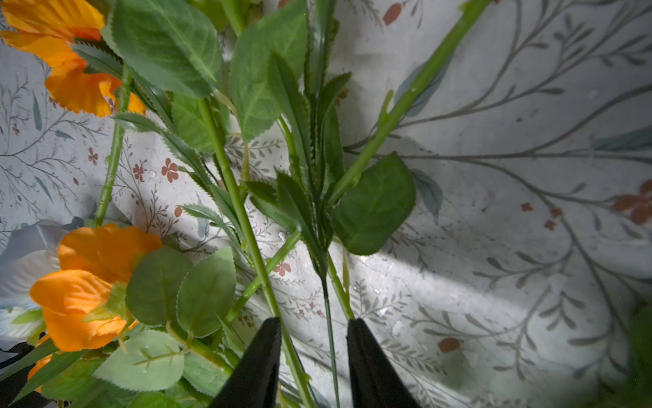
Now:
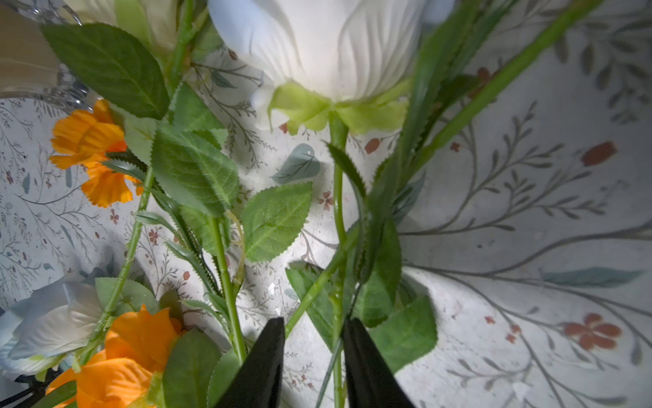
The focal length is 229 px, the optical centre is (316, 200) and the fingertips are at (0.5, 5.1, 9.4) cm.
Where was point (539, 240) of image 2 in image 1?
[593, 100]
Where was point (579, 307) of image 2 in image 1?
[635, 175]
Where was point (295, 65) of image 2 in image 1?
out of view
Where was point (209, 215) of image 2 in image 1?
[195, 99]
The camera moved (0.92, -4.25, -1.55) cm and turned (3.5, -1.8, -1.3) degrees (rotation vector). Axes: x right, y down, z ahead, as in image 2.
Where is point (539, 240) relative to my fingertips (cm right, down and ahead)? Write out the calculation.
Match in image 1: (593, 100)
Lens distortion: small
With the camera's turn undone = (593, 100) rotated by (-3.5, 1.8, 1.3) degrees = (606, 119)
Parallax in y = 119 − 240 = -121 px
Pixels from centre = 119 − 200 = -81 px
Depth = (focal length × move down − pixels from centre × move ahead) / parallax = (229 × (-4.25) − (-81) × (-1.55)) / (-121) = (-973.25 − 125.55) / (-121) = -1098.8 / (-121) = 9.1 cm
Right of the camera = (x − centre x) × depth / focal length = (539 − 316) × 9.1 / 229 = 8.9 cm
Down from the camera = (y − centre y) × depth / focal length = (240 − 200) × 9.1 / 229 = 1.6 cm
Offset = (right, down, depth) − fingertips = (8.9, 1.6, 9.1) − (0.5, 5.1, 9.4) = (8.4, -3.5, -0.3) cm
If I closed now, would that point be between the fingertips? no
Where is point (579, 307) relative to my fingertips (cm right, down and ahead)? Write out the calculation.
Match in image 1: (635, 175)
Lens distortion: small
With the camera's turn undone = (635, 175) rotated by (-3.5, 1.8, 1.3) degrees = (656, 196)
Parallax in y = 196 − 307 = -111 px
Pixels from centre = 196 − 200 = -4 px
Depth = (focal length × move down − pixels from centre × move ahead) / parallax = (229 × (-4.25) − (-4) × (-1.55)) / (-111) = (-973.25 − 6.2) / (-111) = -979.45 / (-111) = 8.8 cm
Right of the camera ≈ 10.2 cm
Down from the camera ≈ 3.9 cm
Offset = (right, down, depth) − fingertips = (10.2, 3.9, 8.8) − (0.5, 5.1, 9.4) = (9.7, -1.2, -0.6) cm
If I closed now, would that point be between the fingertips? no
